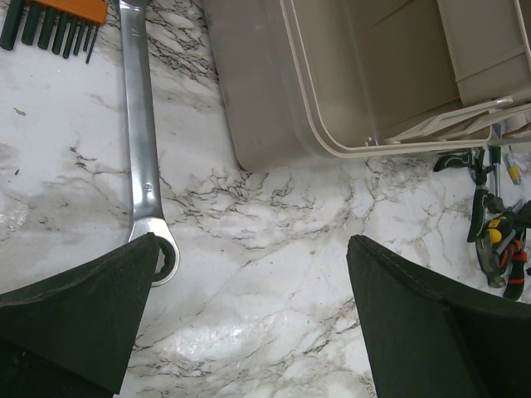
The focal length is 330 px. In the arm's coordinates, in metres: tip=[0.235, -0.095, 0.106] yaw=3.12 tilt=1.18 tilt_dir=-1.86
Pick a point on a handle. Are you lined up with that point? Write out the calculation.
Handle: pixel (138, 97)
Spot straight below the gripper: (183, 255)
Gap right in the image ≈ -0.040 m
Gap up in the image ≈ 0.106 m
Image right, in the arm's axes = (cos(yaw), sin(yaw)) = (cos(3.12), sin(3.12)) = (-1.000, 0.022)
Image up, in the arm's axes = (-sin(yaw), cos(yaw)) = (-0.022, -1.000)
Move = gap right · image right + gap up · image up = -0.040 · (-1.000, 0.022) + 0.106 · (-0.022, -1.000) = (0.038, -0.107) m
New position = tip + move = (0.235, -0.095) + (0.038, -0.107) = (0.273, -0.202) m
Length of the move = √(0.038² + (-0.107)²) = 0.114 m
Lined up (within 0.02 m)? 0.114 ≥ 0.02, so no
